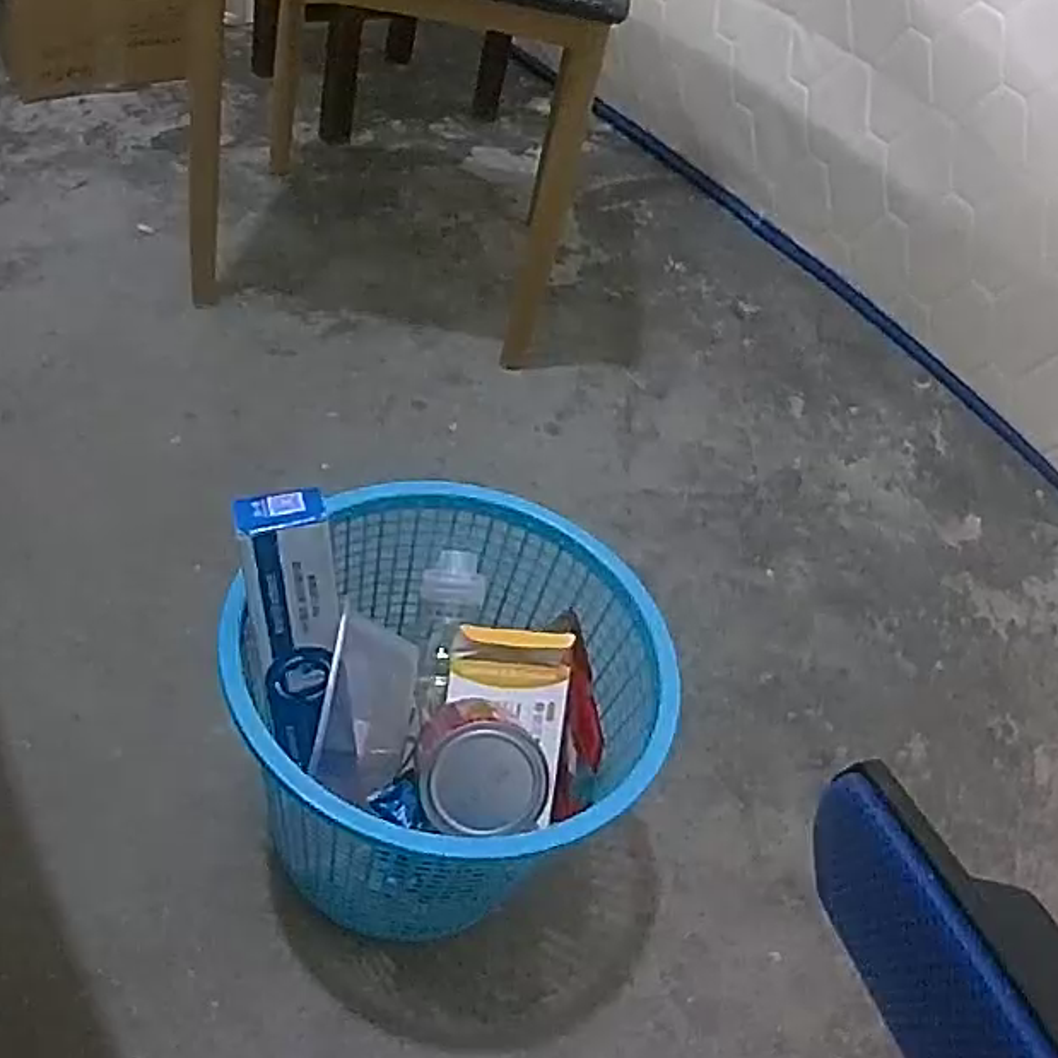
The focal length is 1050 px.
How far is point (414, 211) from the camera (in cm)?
131.8
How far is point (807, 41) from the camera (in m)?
1.24
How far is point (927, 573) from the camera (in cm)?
95.5
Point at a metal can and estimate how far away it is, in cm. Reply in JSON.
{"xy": [484, 773], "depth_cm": 49.1}
